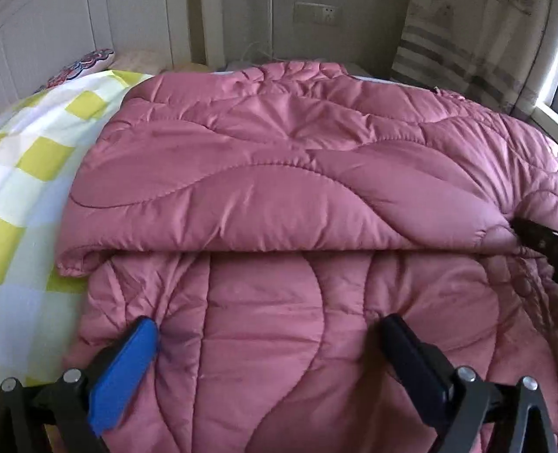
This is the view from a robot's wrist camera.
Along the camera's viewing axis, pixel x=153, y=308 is 11 cm out.
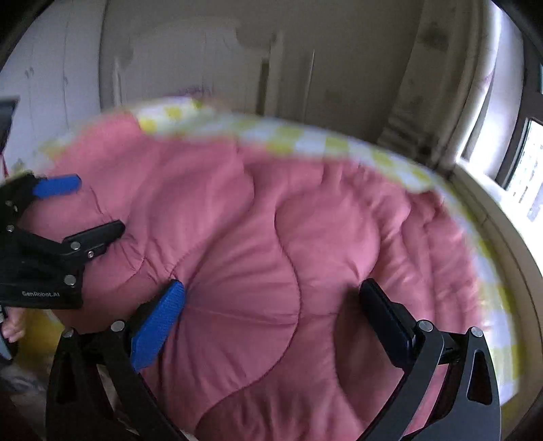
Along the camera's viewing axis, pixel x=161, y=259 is 12 cm out.
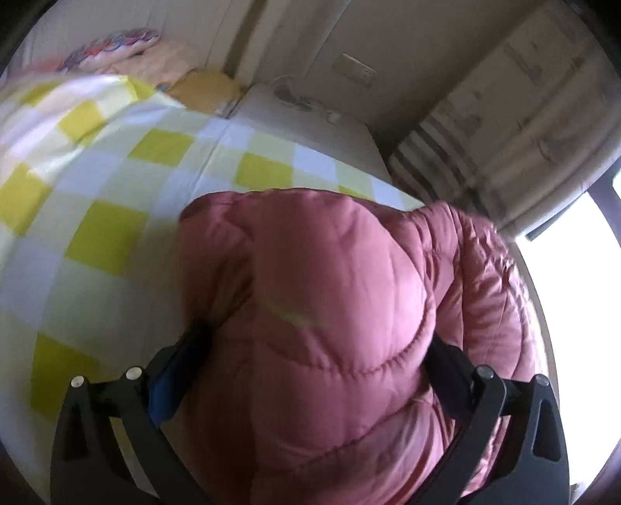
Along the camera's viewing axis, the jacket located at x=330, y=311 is 6 cm out.
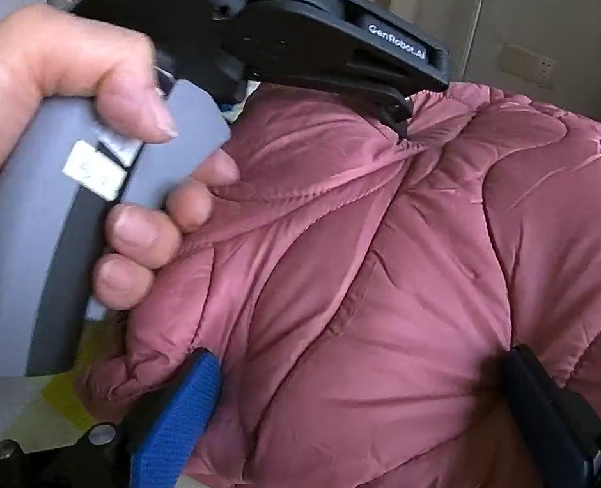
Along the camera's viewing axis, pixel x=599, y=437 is 6 cm out.
